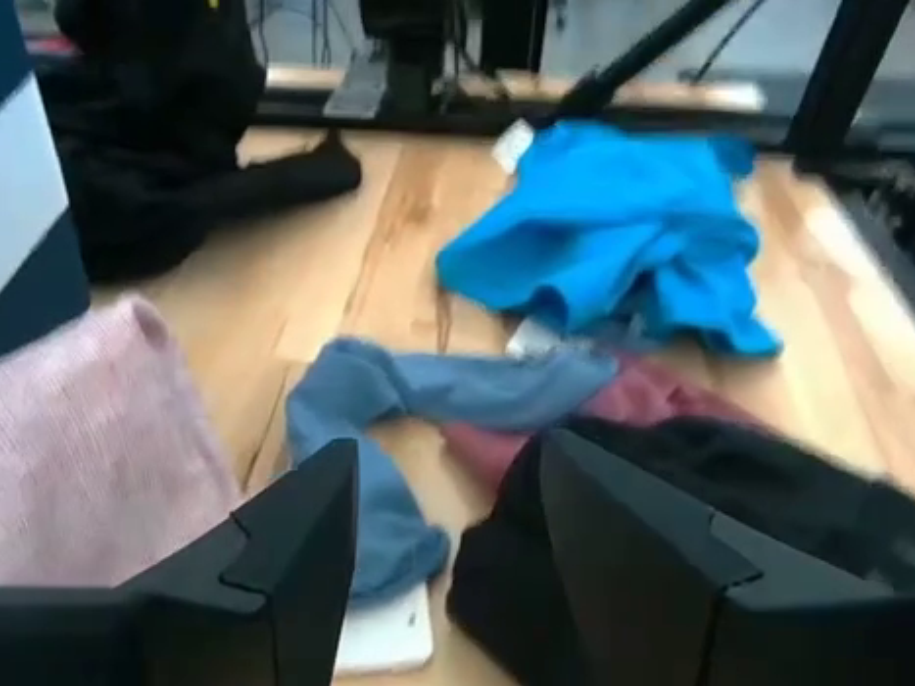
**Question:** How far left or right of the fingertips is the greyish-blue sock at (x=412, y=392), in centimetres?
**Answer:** Left: 0.3 cm

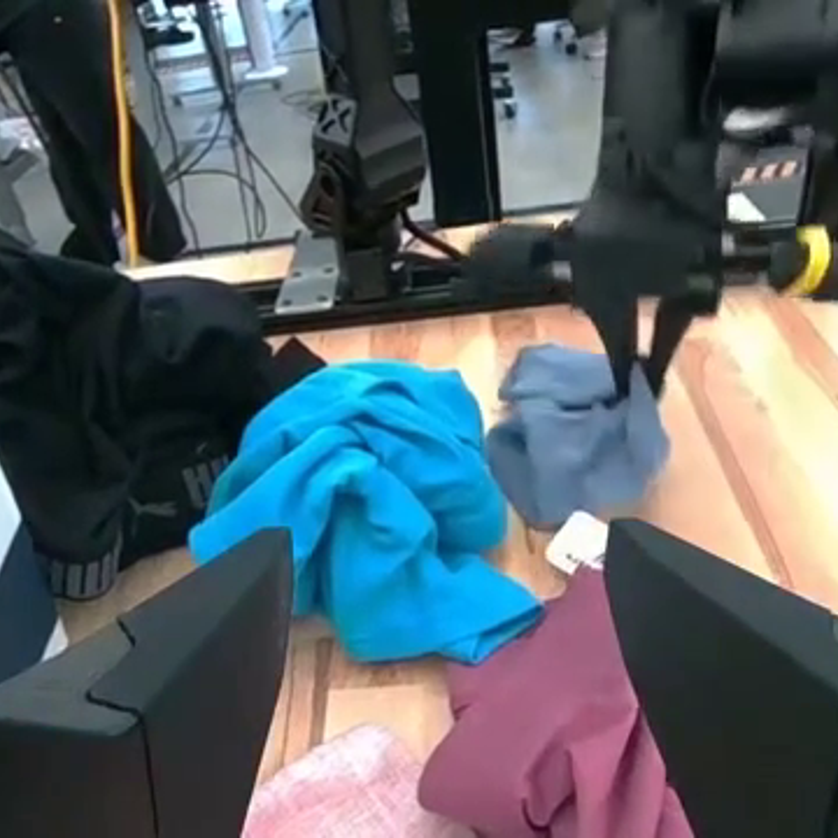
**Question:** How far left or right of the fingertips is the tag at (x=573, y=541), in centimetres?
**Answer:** Right: 8.8 cm

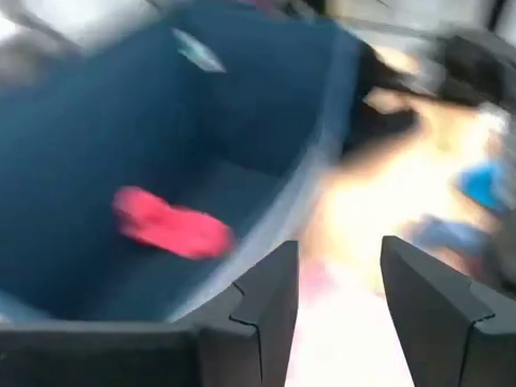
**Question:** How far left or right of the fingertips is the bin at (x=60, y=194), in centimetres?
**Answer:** Left: 27.9 cm

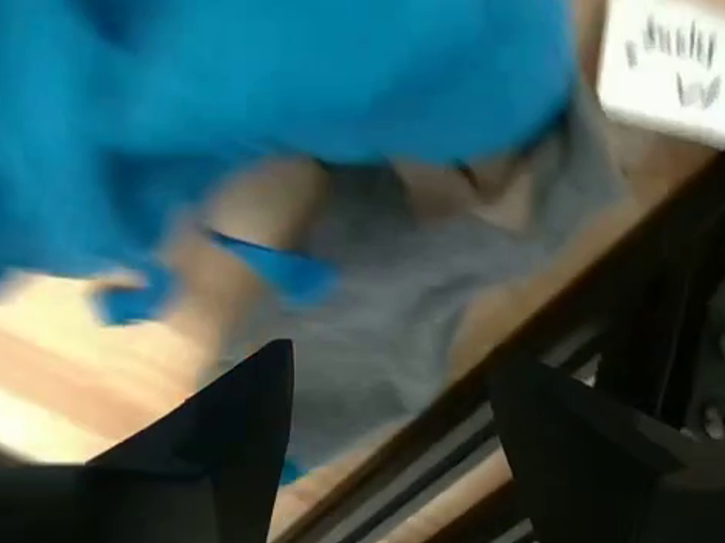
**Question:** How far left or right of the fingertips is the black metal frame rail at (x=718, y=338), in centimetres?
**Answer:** Right: 6.8 cm

